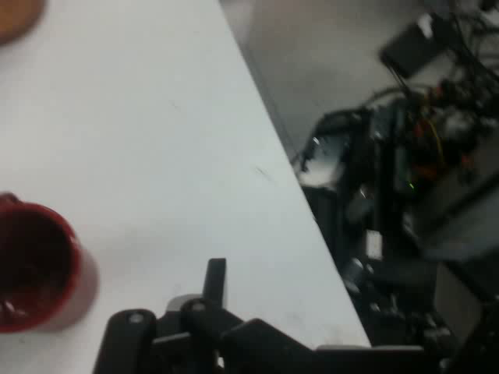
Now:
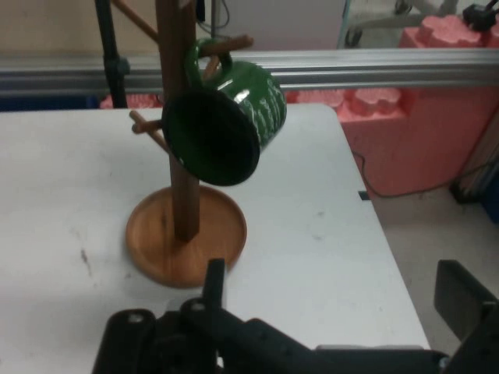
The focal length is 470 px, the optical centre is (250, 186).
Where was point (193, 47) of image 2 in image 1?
out of view
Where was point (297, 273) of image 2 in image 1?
[119, 25]
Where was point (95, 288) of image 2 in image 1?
out of view
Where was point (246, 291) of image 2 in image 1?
[68, 50]
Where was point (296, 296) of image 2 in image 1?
[120, 46]
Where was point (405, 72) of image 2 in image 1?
out of view
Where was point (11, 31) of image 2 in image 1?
out of view
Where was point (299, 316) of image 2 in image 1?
[124, 64]
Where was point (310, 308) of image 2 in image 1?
[135, 55]
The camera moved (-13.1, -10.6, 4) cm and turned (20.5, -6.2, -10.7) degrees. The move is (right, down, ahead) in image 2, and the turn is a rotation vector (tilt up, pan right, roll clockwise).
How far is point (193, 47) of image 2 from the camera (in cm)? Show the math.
Match in image 1: out of view, so can't triangulate
Depth: about 37.9 cm
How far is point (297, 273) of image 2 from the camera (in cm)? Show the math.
Match in image 1: (119, 25)
Lens distortion: small
Corrected for the turn = (119, 25) rotated by (-20.5, 6.2, 10.7) degrees = (193, 185)
Parallax in x = 193 - 297 = -104 px
Pixels from centre = 193 - 250 = -57 px
Depth = (focal length * move right - pixels from centre * move ahead) / parallax = (470 * (-13.1) - (-57) * 4) / (-104) = (-6157 - (-228)) / (-104) = -5929 / (-104) = 57.0 cm
